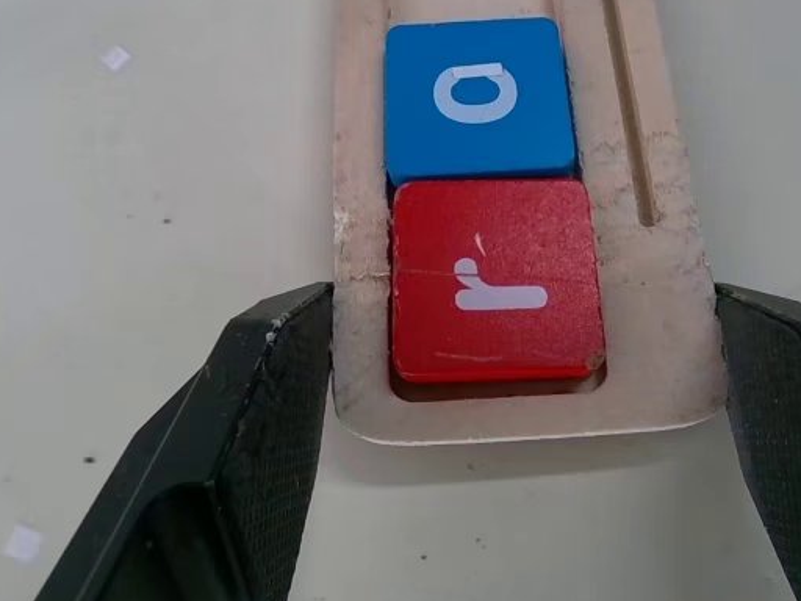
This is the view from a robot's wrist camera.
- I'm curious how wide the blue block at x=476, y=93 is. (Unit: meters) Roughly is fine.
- Approx. 0.03 m.
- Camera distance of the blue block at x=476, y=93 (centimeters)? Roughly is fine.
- Approx. 11 cm.
